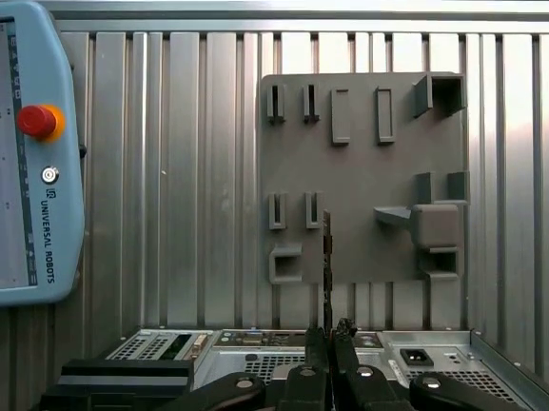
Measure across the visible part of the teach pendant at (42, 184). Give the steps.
Actual span ≈ 28.7 cm
Edges: (42, 6), (42, 303)
Span in pixels = 303 - 6 = 297 px
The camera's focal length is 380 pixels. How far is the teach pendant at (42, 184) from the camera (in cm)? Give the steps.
Distance = focal length * actual span / span in pixels = 380 * 28.7 / 297 = 36.7 cm
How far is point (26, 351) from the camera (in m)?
0.39
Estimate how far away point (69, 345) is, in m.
0.39
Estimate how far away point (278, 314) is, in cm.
39.5
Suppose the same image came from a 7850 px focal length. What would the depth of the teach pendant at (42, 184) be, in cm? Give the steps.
Distance = focal length * actual span / span in pixels = 7850 * 28.7 / 297 = 758.6 cm
